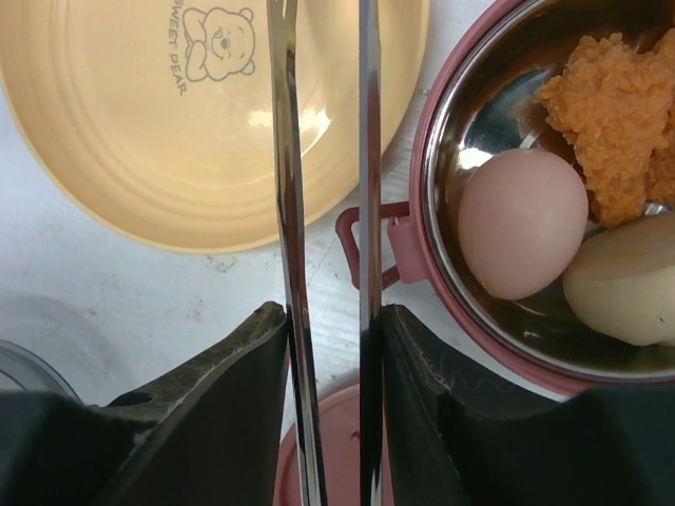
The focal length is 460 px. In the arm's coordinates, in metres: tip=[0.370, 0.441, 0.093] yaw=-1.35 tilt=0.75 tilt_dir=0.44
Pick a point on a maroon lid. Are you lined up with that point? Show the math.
Maroon lid: pixel (340, 406)
Spot straight below the gripper: (358, 277)
Error right in the picture ≈ -0.012 m
Error up in the picture ≈ -0.071 m
Picture right, in the arm's axes = (cos(yaw), sin(yaw)) = (cos(-1.35), sin(-1.35)) = (0.219, -0.976)
Picture up, in the arm's axes = (-sin(yaw), cos(yaw)) = (0.976, 0.219)
Move = error right · picture right + error up · picture up = -0.012 · (0.219, -0.976) + (-0.071) · (0.976, 0.219) = (-0.072, -0.004) m
New position = tip + move = (0.370, 0.441) + (-0.072, -0.004) = (0.298, 0.437) m
Length of the move = √((-0.072)² + (-0.004)²) = 0.072 m
Lined up (within 0.02 m)? 0.072 ≥ 0.02, so no
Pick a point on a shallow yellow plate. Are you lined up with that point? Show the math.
Shallow yellow plate: pixel (135, 76)
Spot straight below the gripper: (358, 277)
Error right in the picture ≈ -0.113 m
Error up in the picture ≈ 0.093 m
Picture right, in the arm's axes = (cos(yaw), sin(yaw)) = (cos(-1.35), sin(-1.35)) = (0.219, -0.976)
Picture up, in the arm's axes = (-sin(yaw), cos(yaw)) = (0.976, 0.219)
Move = error right · picture right + error up · picture up = -0.113 · (0.219, -0.976) + 0.093 · (0.976, 0.219) = (0.066, 0.131) m
New position = tip + move = (0.370, 0.441) + (0.066, 0.131) = (0.436, 0.572) m
Length of the move = √(0.066² + 0.131²) = 0.147 m
Lined up (within 0.02 m)? 0.147 ≥ 0.02, so no
